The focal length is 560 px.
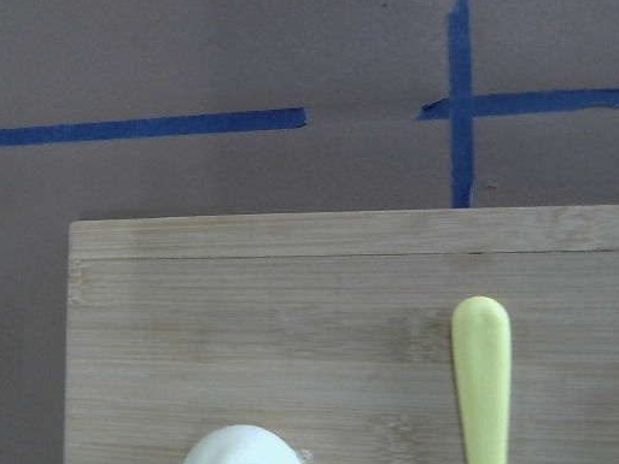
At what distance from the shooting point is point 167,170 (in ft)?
0.932

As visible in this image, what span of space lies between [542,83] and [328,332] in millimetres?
145

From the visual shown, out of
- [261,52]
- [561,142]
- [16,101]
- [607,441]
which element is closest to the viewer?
[607,441]

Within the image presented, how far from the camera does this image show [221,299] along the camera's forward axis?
0.258 meters

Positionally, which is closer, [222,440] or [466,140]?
[222,440]

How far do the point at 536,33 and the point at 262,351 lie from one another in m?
0.189

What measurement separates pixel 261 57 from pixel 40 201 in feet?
0.464

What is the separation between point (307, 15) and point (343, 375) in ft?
0.570

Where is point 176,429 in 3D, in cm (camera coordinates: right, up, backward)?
(-6.2, -9.2, -25.6)

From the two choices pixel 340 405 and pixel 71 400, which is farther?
pixel 71 400

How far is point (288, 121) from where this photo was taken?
274 mm

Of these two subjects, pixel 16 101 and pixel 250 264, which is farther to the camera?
pixel 16 101

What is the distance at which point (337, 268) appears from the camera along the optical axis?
249 millimetres

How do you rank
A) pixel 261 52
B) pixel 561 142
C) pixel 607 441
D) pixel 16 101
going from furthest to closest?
pixel 16 101, pixel 261 52, pixel 561 142, pixel 607 441

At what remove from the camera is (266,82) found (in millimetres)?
278

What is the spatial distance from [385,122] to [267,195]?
0.217 ft

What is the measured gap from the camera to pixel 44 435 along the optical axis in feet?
0.930

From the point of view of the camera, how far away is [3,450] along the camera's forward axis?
11.32 inches

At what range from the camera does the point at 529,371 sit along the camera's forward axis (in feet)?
0.747

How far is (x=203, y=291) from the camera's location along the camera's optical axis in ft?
0.854

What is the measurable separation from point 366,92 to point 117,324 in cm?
16.4

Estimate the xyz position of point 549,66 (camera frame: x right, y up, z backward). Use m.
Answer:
(0.106, 0.073, -0.253)

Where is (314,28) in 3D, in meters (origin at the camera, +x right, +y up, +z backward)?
(0.002, 0.100, -0.275)
